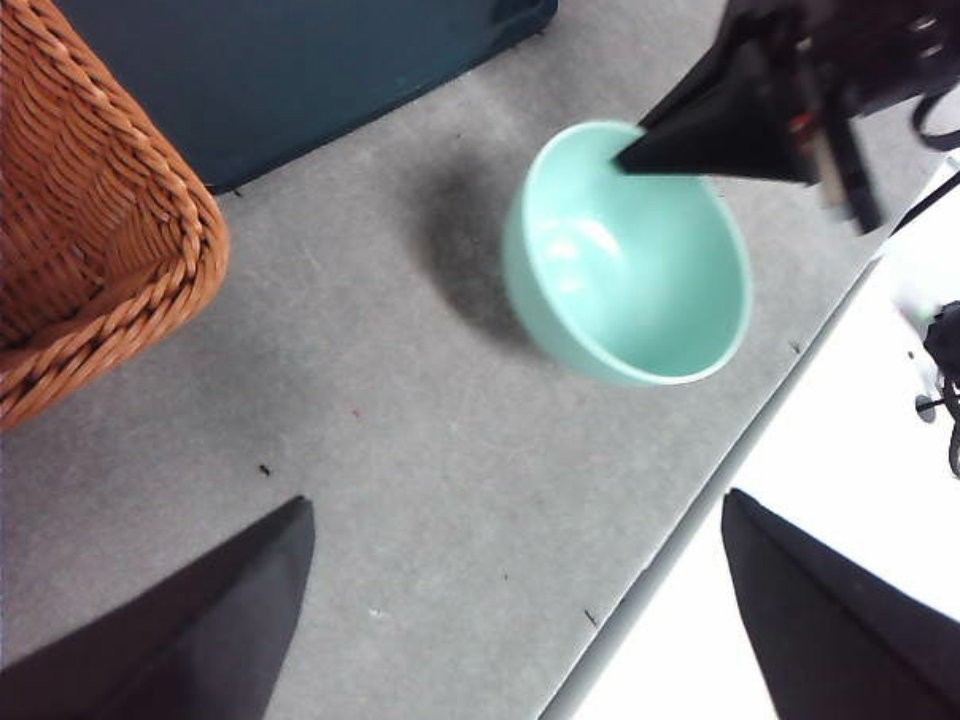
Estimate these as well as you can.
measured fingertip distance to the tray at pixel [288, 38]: 311 millimetres
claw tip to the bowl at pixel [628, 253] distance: 264 millimetres
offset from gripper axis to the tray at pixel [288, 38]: left by 114 millimetres / up by 85 millimetres
